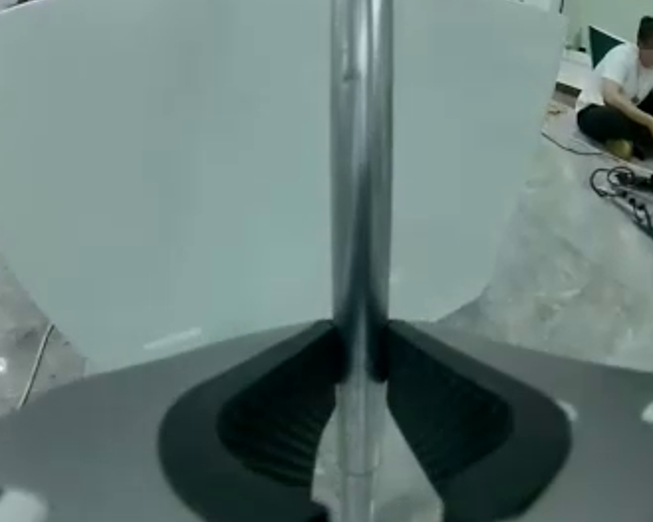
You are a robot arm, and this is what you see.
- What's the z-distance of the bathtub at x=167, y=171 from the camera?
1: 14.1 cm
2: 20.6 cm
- 2
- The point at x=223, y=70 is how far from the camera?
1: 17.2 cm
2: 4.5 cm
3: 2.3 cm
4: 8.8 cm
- 1
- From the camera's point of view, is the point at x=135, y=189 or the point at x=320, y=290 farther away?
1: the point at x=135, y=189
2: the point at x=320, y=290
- 2
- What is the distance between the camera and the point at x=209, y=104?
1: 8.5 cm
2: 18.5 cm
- 2
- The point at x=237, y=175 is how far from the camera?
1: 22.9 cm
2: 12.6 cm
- 1
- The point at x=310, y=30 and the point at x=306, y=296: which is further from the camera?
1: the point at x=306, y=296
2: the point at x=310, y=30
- 1
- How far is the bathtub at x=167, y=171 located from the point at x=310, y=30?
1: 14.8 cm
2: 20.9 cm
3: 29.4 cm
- 1
